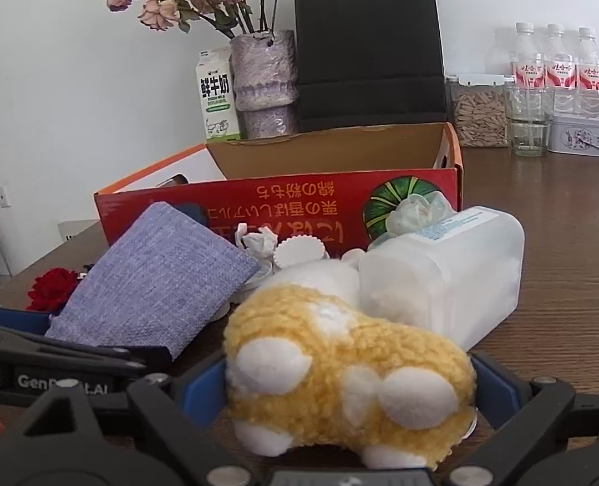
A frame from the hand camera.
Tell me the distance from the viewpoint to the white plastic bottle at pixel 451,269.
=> Around 6.6 inches.
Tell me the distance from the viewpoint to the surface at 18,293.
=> Around 14.7 inches.
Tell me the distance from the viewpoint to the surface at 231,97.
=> Around 31.0 inches.
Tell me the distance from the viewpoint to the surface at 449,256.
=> Around 6.7 inches.
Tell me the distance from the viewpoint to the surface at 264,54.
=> Around 27.5 inches.
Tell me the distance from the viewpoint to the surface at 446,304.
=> Around 6.6 inches.
